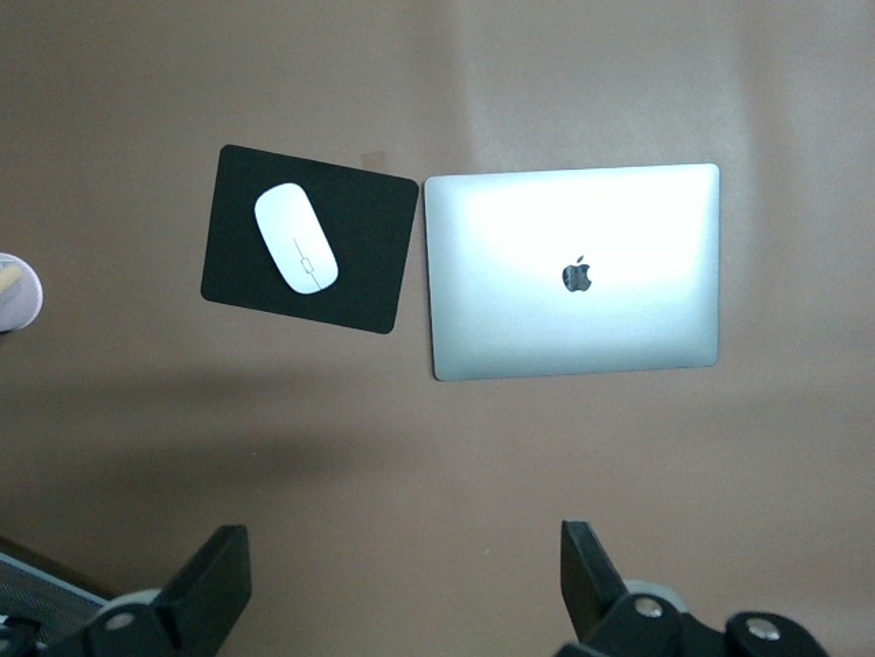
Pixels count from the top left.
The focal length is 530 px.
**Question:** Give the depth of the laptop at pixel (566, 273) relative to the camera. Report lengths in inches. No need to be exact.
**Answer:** 21 inches

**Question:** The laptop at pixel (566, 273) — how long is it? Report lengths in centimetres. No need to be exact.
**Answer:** 30 centimetres

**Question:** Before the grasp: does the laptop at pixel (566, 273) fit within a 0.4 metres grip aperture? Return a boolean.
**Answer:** true

